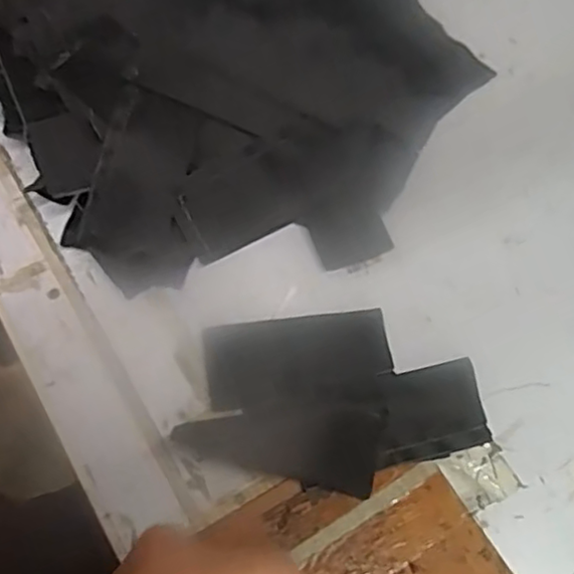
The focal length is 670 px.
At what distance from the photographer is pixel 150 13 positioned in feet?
1.532

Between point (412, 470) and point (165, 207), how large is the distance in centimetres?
22.8

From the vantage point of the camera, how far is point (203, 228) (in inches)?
17.65

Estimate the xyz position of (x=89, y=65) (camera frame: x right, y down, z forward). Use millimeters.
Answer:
(-127, -141, 450)

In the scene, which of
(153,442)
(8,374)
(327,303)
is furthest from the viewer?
(8,374)

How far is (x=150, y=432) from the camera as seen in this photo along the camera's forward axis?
15.58 inches

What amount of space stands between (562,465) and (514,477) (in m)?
0.032

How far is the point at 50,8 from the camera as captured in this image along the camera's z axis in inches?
18.66

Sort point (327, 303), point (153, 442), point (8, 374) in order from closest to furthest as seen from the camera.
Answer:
1. point (153, 442)
2. point (327, 303)
3. point (8, 374)

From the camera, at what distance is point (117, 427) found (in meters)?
0.398

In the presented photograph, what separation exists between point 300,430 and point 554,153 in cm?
29.3

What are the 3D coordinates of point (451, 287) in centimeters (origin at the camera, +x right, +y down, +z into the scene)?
(11.1, 0.1, 45.0)

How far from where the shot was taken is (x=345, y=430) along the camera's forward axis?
378mm

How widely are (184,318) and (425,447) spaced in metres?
0.173

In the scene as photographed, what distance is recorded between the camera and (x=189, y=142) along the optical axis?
0.442 meters

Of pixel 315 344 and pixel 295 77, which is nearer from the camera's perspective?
pixel 315 344

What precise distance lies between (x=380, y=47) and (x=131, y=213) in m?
0.233

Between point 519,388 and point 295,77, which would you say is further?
point 295,77

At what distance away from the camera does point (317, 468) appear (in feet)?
1.215

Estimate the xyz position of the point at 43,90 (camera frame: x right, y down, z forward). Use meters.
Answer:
(-0.161, -0.128, 0.458)

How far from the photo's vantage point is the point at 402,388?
390 millimetres

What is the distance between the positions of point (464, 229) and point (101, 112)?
10.09 inches

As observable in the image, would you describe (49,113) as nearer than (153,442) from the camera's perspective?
No
